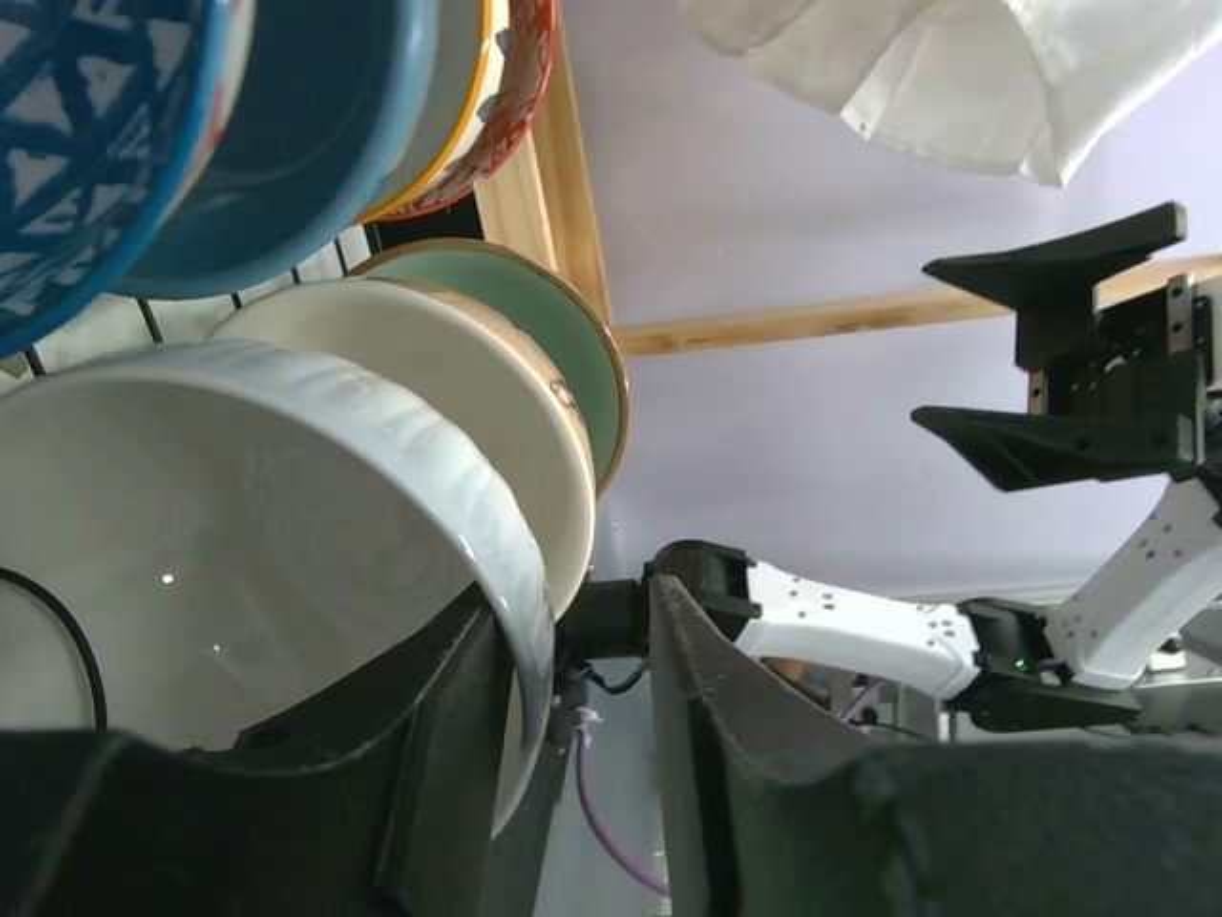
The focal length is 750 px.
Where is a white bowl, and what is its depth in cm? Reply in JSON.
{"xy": [434, 342], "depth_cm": 17.6}
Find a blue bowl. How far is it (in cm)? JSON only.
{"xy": [337, 71], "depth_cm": 12.7}
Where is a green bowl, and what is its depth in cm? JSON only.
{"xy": [485, 272], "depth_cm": 25.0}
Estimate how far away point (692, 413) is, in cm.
83.8
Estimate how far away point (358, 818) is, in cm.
6.1
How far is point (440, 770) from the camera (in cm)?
8.9
